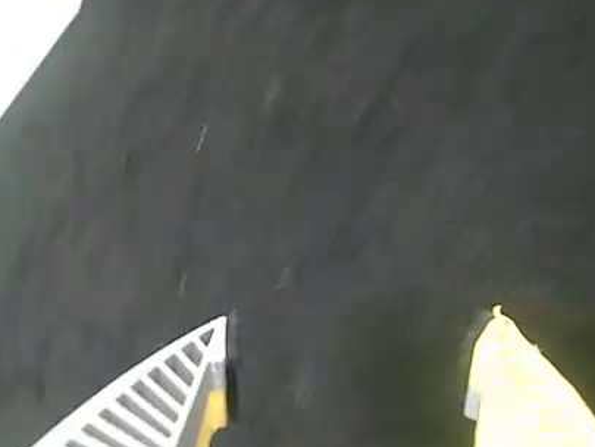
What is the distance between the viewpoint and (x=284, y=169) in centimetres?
17.8

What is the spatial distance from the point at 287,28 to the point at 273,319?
7.8cm

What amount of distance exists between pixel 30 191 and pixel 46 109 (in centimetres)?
2.3

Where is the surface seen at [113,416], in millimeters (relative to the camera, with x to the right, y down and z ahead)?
(-27, 28, 97)

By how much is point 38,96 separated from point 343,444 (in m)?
0.125

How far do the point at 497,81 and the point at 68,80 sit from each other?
0.379 feet

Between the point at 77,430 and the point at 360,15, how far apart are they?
0.131 meters

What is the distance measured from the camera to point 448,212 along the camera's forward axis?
175mm

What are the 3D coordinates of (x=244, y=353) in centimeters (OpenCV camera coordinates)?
(-1.4, 3.4, 17.5)

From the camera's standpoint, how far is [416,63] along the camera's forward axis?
0.179 meters

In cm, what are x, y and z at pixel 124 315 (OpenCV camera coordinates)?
(-4.7, 2.5, 17.8)

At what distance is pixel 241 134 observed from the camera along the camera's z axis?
179 mm

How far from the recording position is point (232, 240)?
0.177 meters

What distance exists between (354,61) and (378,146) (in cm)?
2.4

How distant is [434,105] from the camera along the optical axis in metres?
0.178

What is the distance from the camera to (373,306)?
0.174 metres

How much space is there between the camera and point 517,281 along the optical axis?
173mm

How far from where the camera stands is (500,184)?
0.574 feet
